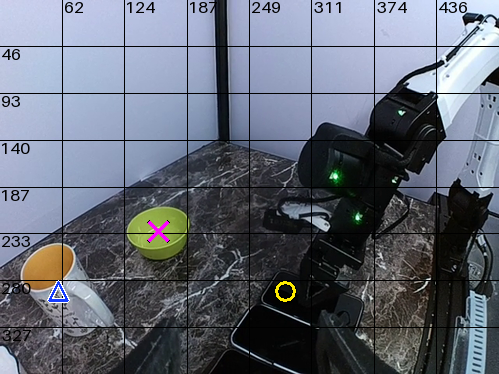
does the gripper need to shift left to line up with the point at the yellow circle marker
no

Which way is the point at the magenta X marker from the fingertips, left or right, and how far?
left by 16.6 centimeters

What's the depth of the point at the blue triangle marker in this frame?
around 25.3 centimeters

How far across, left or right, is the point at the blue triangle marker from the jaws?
left by 22.5 centimeters

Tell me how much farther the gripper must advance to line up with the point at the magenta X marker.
around 35.0 centimeters

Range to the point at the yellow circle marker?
around 38.3 centimeters

